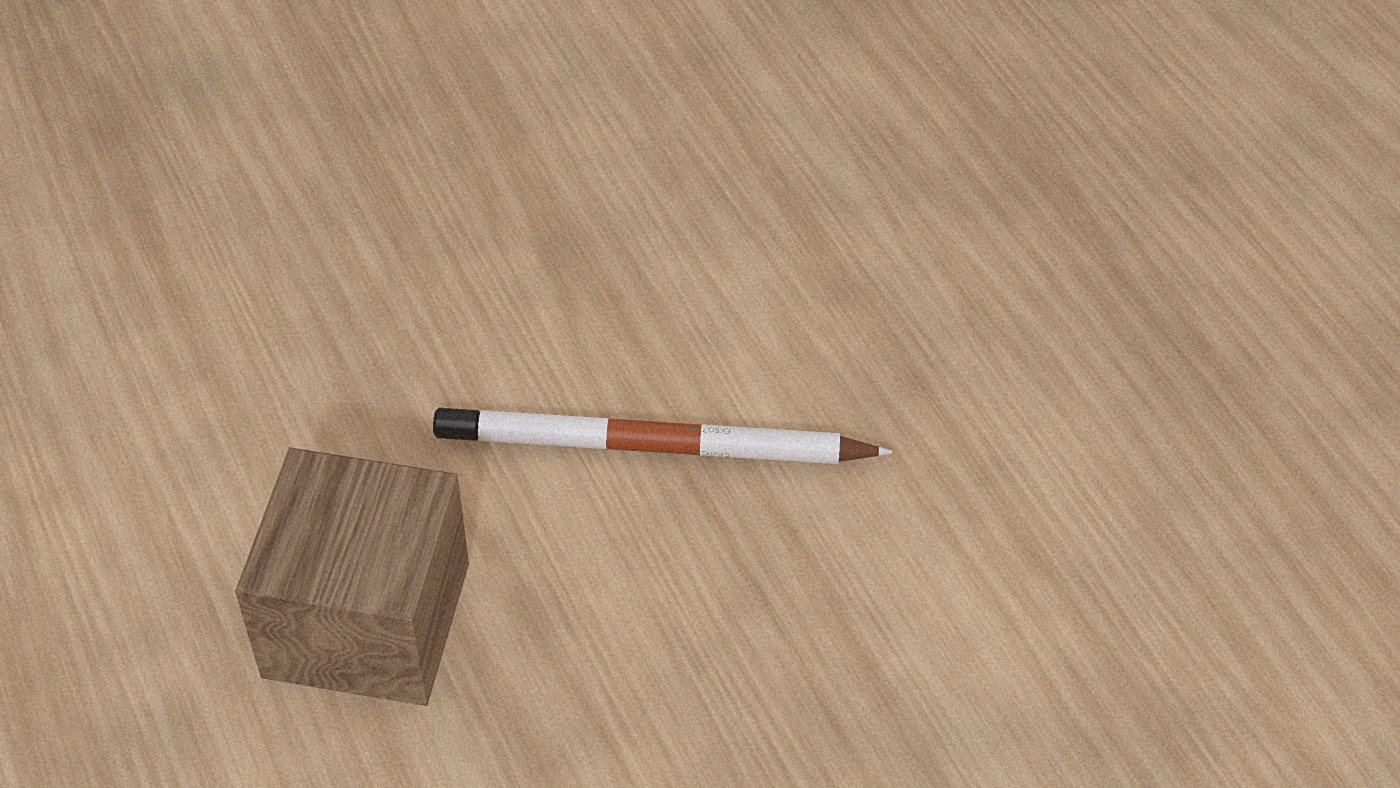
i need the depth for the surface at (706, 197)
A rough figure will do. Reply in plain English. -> In this image, the depth of the surface at (706, 197) is roughly 73 cm.
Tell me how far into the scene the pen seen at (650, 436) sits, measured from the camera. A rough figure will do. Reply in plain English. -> The distance between the lens and the pen seen at (650, 436) is 65 cm.
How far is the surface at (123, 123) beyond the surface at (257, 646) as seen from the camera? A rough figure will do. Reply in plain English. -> The range offset of the surface at (123, 123) beyond the surface at (257, 646) is 15 cm.
